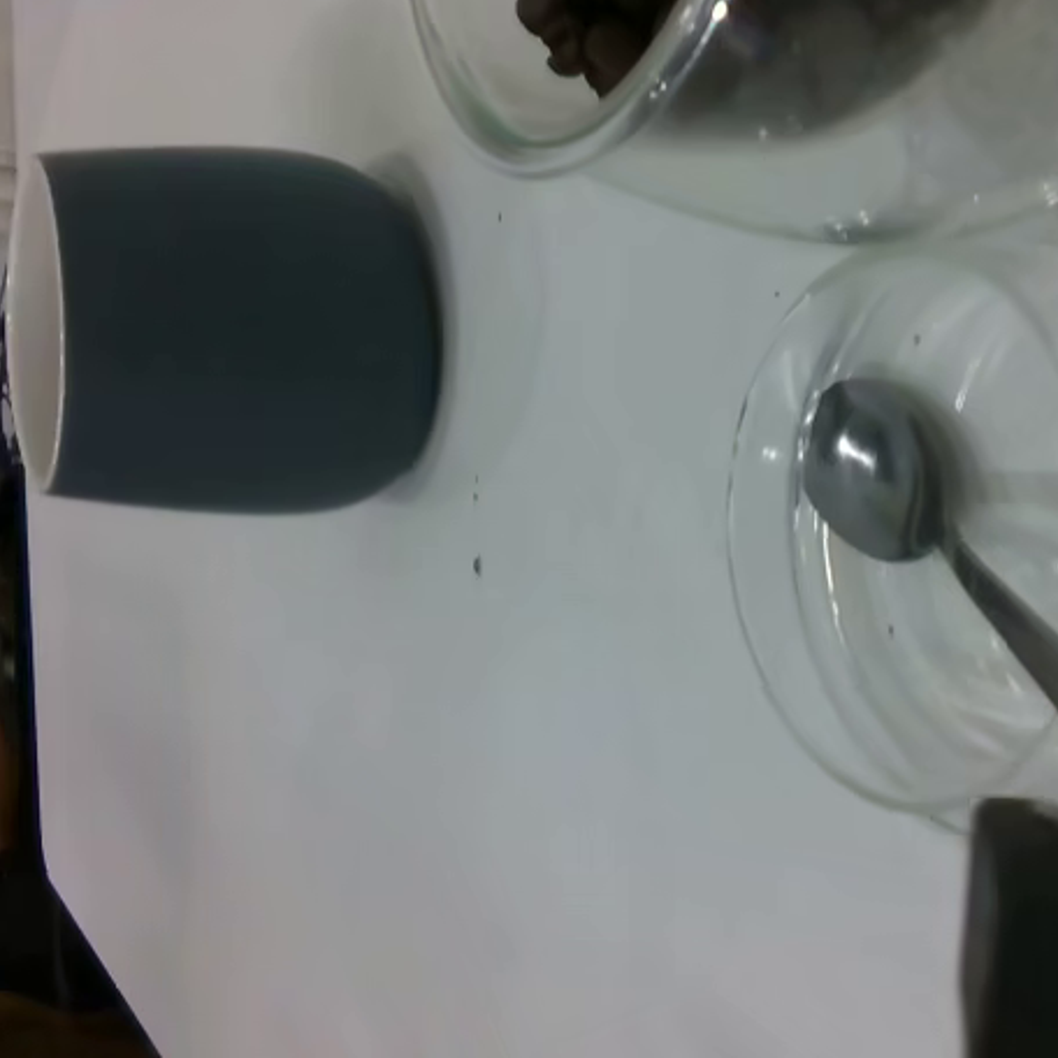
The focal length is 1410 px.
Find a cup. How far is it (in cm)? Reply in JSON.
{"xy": [228, 339], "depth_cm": 32.6}
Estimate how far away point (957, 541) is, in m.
0.214
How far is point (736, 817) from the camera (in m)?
0.267
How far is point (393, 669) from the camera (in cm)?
40.6
